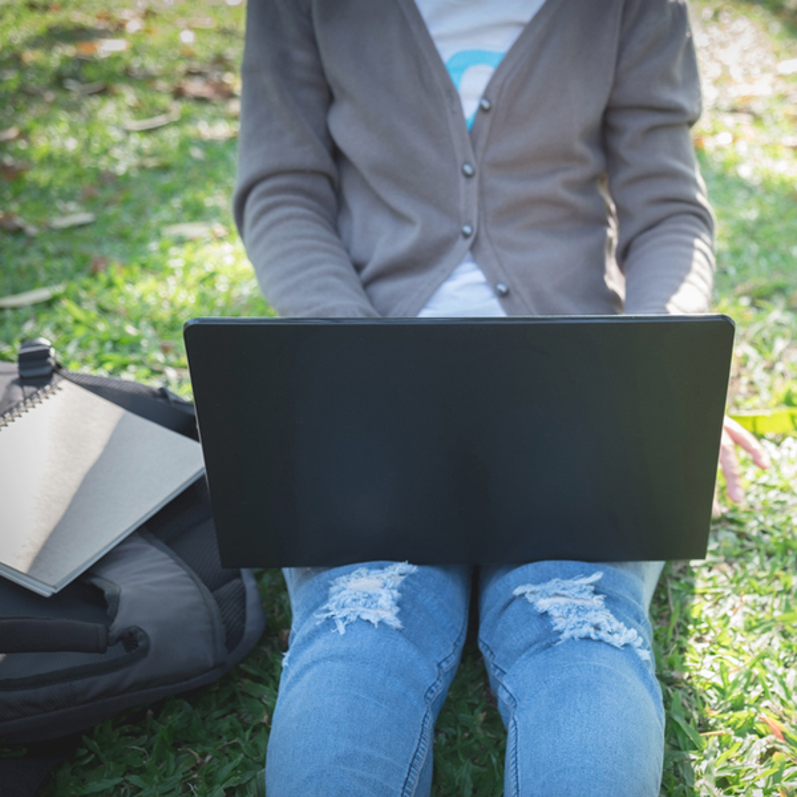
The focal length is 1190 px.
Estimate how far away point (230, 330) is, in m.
0.693
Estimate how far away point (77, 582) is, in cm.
83.9
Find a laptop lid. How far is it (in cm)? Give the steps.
Position in the image: (460, 436)
Edge pixels: (201, 440), (719, 436)
Apparent span = √((719 − 201)² + (440 − 436)²) = 518 px
Physical span ≈ 31.8 cm
Distance from the camera = focal length × physical span / apparent span = 1190 × 31.8 / 518 = 73.1 cm
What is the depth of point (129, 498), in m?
0.885
